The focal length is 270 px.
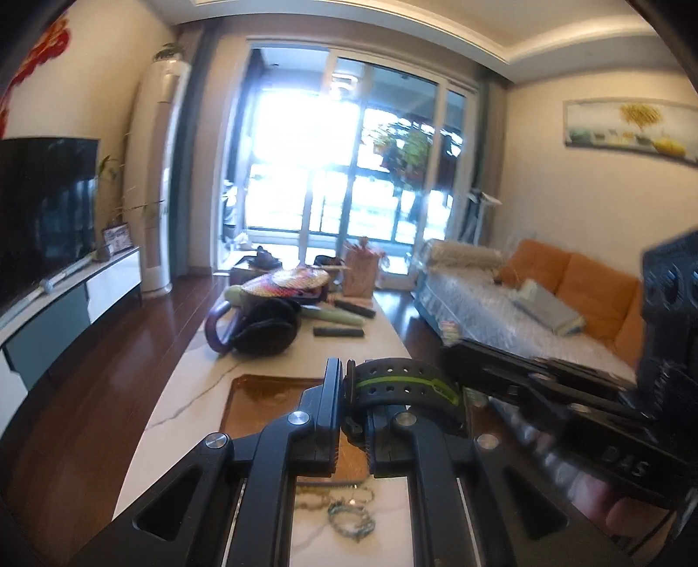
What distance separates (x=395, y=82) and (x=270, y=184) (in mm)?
2159

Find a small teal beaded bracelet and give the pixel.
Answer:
(351, 521)

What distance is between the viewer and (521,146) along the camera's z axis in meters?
1.72

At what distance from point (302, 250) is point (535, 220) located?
77.13 inches

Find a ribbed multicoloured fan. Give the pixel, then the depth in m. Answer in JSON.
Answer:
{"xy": [286, 281], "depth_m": 0.756}

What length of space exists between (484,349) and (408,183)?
2481 mm

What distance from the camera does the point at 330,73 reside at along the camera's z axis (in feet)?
5.67

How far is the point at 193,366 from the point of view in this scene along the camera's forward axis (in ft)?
1.71

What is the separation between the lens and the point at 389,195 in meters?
2.45

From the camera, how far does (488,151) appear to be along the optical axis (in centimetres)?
198.6

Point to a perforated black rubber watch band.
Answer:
(406, 384)

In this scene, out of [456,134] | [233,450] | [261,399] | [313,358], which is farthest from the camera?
[456,134]

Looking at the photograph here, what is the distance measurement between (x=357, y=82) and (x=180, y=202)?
6.087ft

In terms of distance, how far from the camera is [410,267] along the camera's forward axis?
101.19 inches

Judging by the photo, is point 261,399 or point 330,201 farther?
point 330,201

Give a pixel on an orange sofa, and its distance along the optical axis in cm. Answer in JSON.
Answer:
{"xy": [576, 284], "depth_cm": 112.7}

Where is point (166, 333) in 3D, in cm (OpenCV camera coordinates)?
(-104.0, 21.3, 125.1)

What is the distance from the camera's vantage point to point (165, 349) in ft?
3.72

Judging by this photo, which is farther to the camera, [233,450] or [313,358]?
[313,358]

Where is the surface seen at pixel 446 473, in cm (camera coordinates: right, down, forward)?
(2.5, 4.6, 5.5)

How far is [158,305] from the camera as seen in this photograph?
1.50 metres
